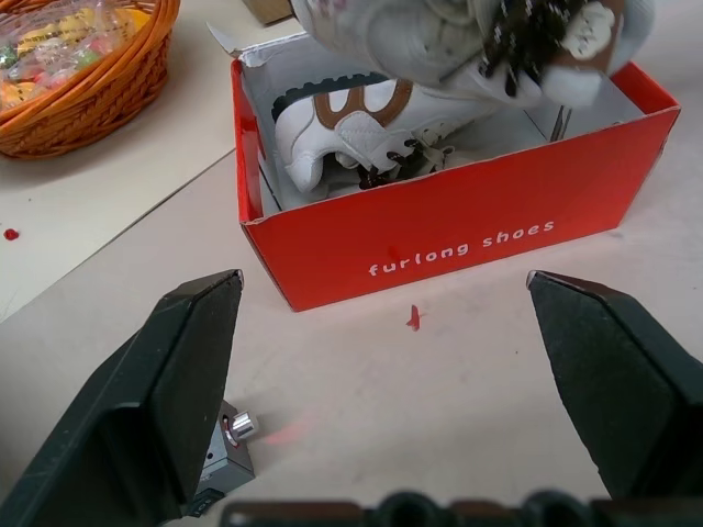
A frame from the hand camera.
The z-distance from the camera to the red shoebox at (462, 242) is 9 in.
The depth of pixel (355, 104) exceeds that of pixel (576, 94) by 4 in.
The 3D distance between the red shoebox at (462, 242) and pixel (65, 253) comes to 11 in.
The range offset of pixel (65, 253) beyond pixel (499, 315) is 3 in.
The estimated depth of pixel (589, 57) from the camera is 6 in.
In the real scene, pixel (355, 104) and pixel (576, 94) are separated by 5 in, point to point.
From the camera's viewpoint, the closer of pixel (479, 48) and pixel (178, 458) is pixel (178, 458).
